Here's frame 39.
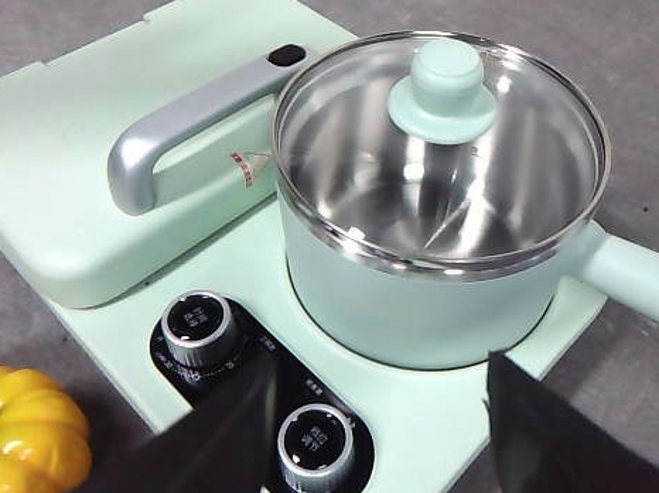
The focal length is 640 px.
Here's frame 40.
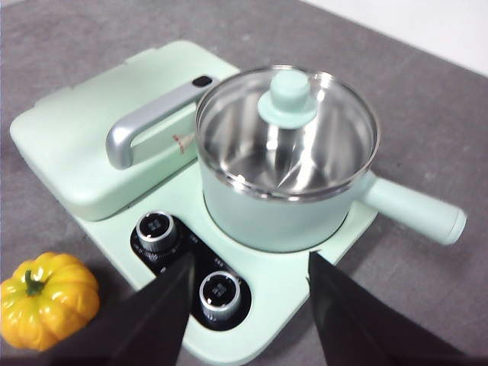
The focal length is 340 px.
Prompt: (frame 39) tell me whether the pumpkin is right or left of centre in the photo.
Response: left

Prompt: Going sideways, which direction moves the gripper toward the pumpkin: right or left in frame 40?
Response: left

